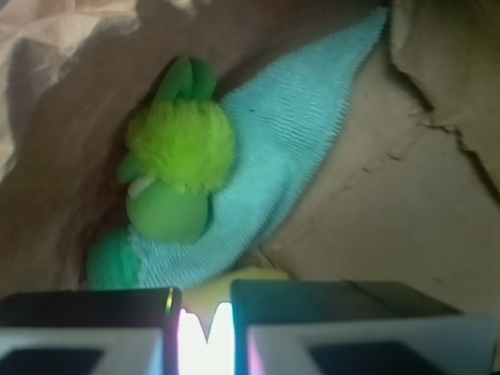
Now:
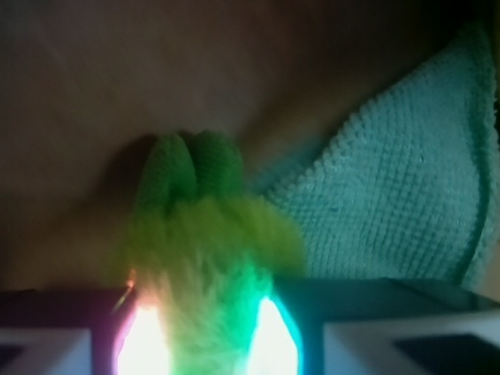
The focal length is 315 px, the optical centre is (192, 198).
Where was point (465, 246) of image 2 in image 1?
[318, 167]
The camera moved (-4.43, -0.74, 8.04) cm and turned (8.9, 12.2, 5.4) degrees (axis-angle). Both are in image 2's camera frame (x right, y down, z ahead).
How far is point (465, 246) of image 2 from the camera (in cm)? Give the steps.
In image 1: (318, 167)
Lens distortion: too large to triangulate
Estimated depth ≈ 7.5 cm
